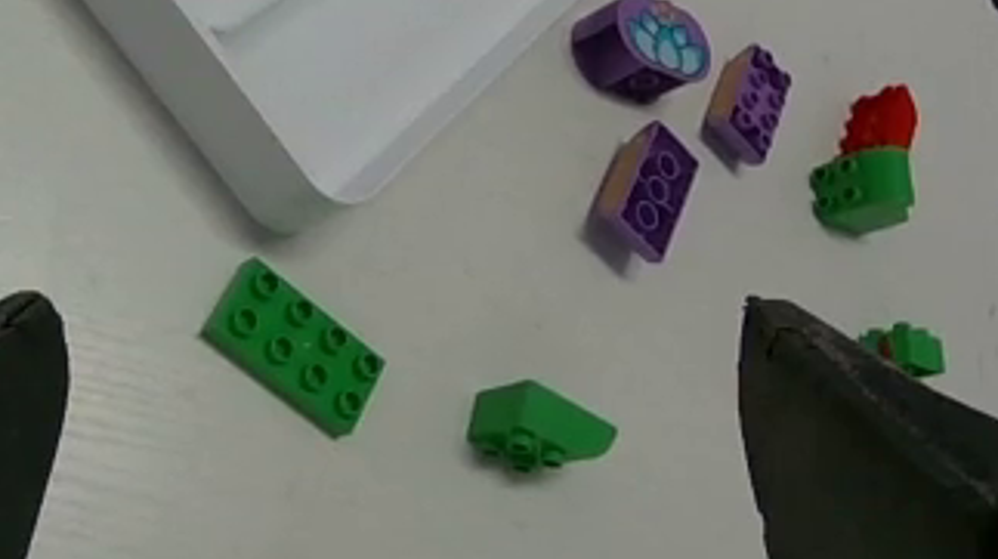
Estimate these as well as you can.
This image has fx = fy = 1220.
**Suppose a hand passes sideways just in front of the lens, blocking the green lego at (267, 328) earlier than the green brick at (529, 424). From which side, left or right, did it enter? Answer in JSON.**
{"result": "left"}

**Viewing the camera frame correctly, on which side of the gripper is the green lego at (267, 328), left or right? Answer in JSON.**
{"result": "left"}

